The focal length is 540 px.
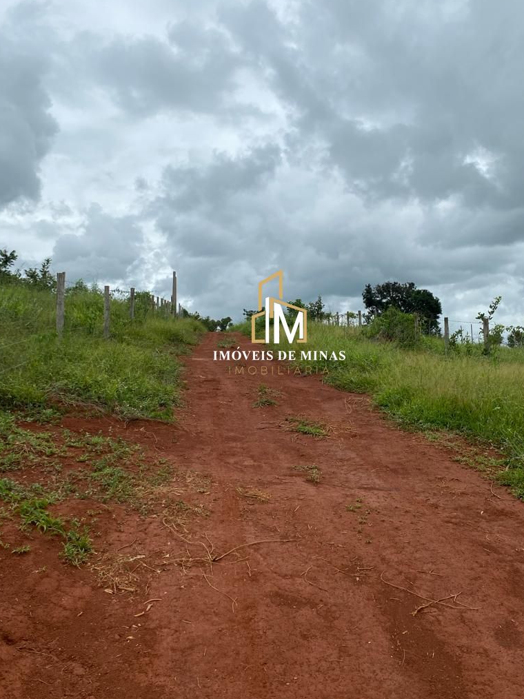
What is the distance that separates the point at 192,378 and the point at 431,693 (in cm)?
857

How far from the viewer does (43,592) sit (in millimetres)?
3170

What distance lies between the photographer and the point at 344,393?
9.96m

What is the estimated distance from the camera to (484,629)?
9.97 feet

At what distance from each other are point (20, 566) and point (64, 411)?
3181 millimetres

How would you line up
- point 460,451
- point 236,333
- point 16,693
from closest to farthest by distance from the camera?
point 16,693 → point 460,451 → point 236,333

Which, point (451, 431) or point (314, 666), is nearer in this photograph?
point (314, 666)

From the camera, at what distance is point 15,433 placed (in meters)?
5.33

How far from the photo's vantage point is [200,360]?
1369 cm

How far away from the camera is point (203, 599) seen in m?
3.22

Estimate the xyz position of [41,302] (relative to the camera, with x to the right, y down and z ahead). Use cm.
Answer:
(-435, -93, 1068)

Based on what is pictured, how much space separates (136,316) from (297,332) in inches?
193

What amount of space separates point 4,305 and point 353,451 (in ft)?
22.0

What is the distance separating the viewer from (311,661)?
274cm

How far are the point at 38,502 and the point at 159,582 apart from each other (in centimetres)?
121

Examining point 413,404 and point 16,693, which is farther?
point 413,404

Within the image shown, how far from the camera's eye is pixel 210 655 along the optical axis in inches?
109

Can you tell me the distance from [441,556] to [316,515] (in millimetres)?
1017

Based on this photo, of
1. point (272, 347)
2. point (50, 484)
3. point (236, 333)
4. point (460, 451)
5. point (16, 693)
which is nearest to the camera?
point (16, 693)

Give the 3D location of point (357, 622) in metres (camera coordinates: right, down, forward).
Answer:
(0.54, 1.52, 3.06)

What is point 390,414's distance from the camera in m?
7.96

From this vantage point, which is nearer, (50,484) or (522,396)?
(50,484)

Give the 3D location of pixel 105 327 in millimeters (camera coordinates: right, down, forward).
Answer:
(-3426, -495, 11850)
